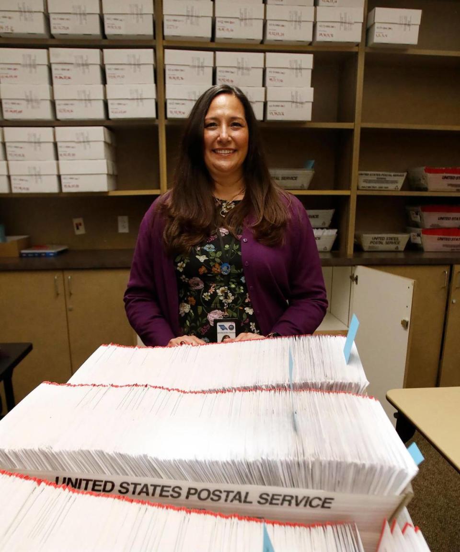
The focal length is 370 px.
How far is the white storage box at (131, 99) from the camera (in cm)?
201.4
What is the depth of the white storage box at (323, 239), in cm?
236.1
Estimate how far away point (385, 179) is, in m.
2.35
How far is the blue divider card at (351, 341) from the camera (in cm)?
51.9
